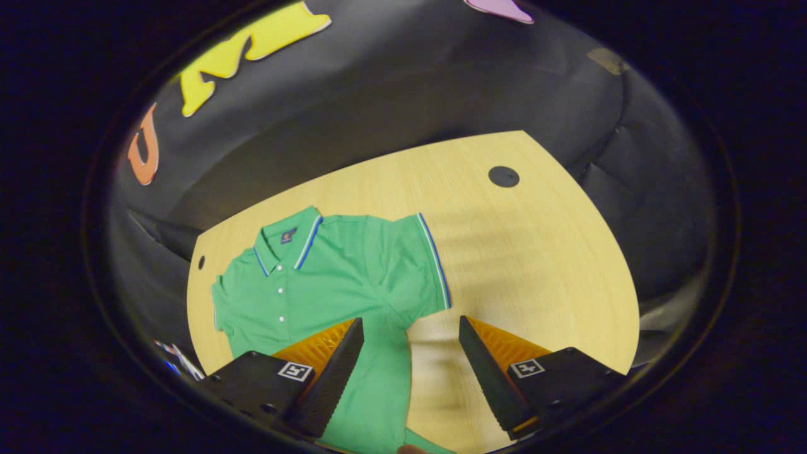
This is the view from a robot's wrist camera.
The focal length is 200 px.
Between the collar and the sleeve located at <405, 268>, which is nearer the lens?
The sleeve
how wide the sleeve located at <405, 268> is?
Roughly 0.098m
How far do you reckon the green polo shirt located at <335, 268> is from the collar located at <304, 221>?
Roughly 0.136m
